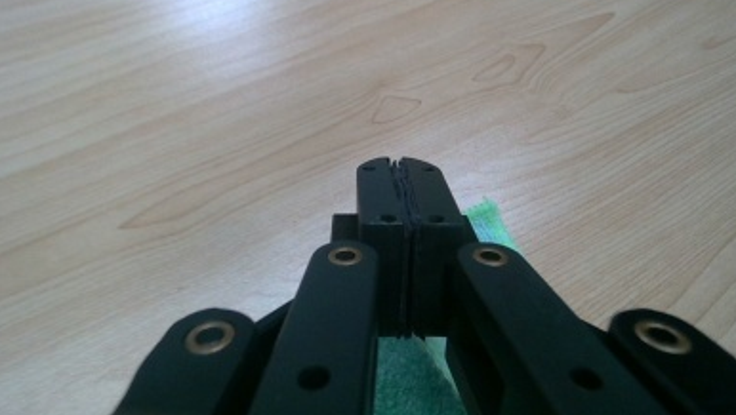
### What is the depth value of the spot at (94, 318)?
The camera is 6.2in from the spot at (94, 318).

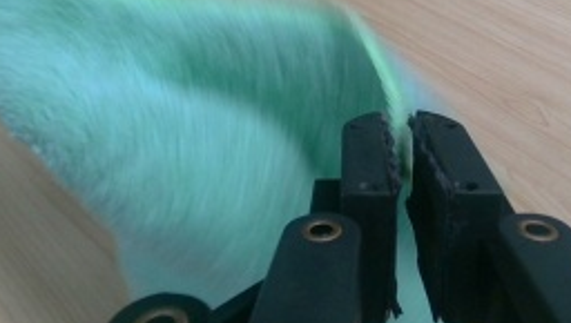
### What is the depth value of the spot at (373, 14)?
The camera is 14.2in from the spot at (373, 14).

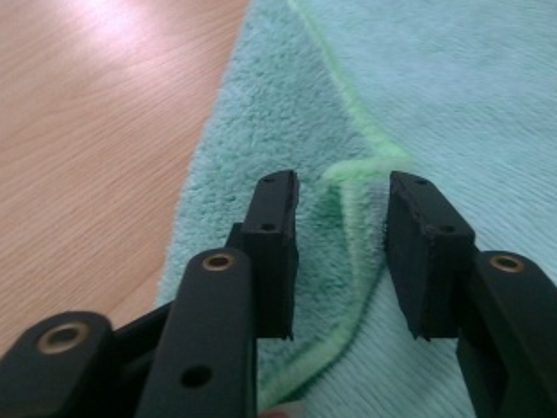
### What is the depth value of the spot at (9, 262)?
The camera is 5.8in from the spot at (9, 262).

